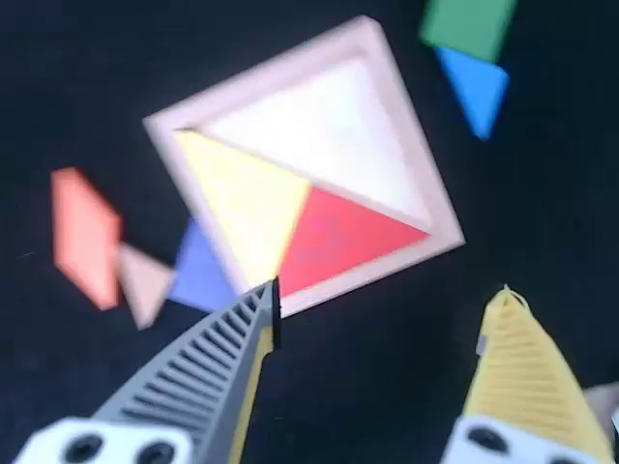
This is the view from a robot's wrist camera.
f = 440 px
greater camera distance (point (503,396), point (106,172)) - Point (106,172)
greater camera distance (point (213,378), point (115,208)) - Point (115,208)
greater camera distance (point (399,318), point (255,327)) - Point (399,318)
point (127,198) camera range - 22.9 cm
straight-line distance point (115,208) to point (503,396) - 20.2 cm
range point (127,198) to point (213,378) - 16.3 cm
